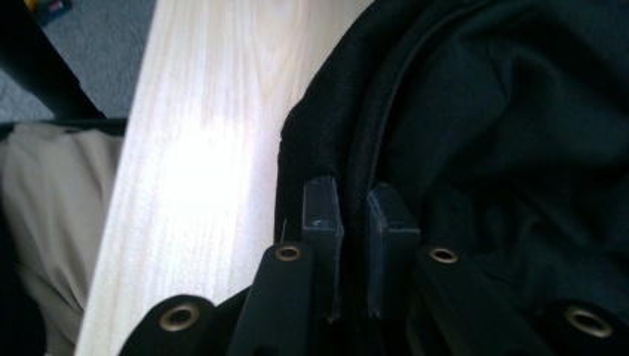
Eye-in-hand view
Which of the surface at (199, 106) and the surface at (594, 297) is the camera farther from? The surface at (199, 106), by depth.
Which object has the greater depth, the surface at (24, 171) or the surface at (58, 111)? The more distant is the surface at (58, 111).
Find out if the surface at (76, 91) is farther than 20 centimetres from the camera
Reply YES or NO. YES
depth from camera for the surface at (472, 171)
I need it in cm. 12.8 centimetres.
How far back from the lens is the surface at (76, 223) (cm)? The surface at (76, 223) sits about 24.4 centimetres away.
